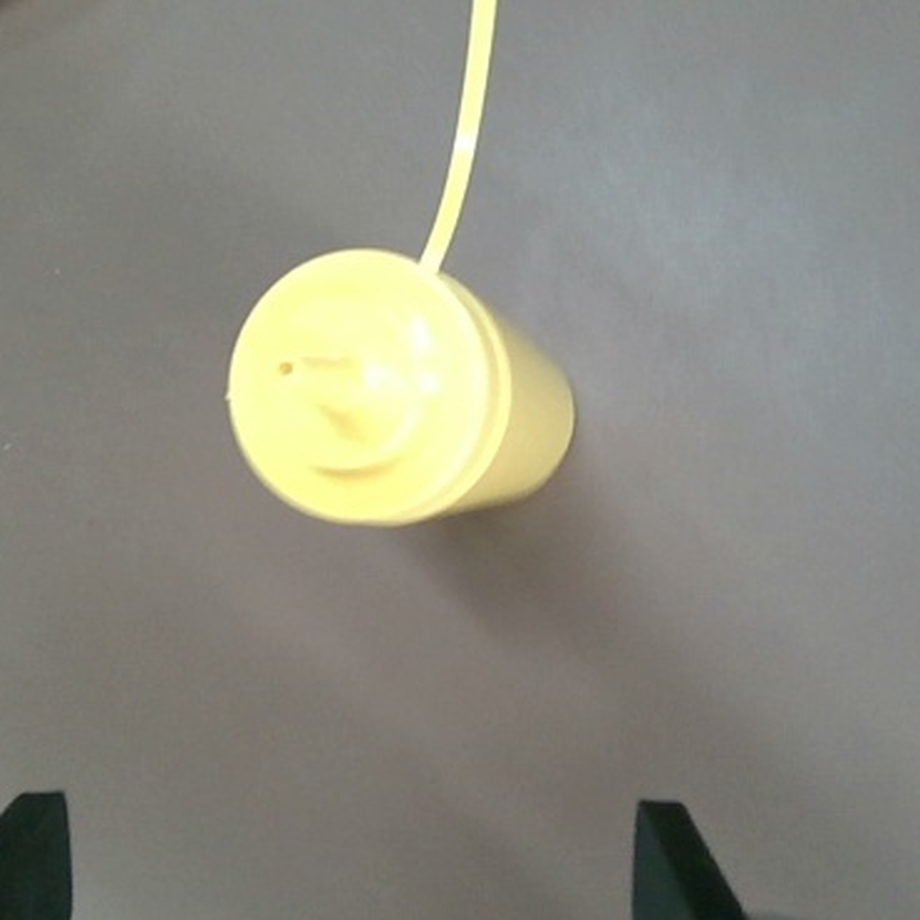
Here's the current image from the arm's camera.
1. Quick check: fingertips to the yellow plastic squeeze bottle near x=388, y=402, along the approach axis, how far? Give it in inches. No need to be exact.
Close to 2 inches.
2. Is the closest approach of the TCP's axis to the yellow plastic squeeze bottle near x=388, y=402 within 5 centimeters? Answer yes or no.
no
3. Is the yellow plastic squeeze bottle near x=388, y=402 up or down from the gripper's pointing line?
The gripper should go up.
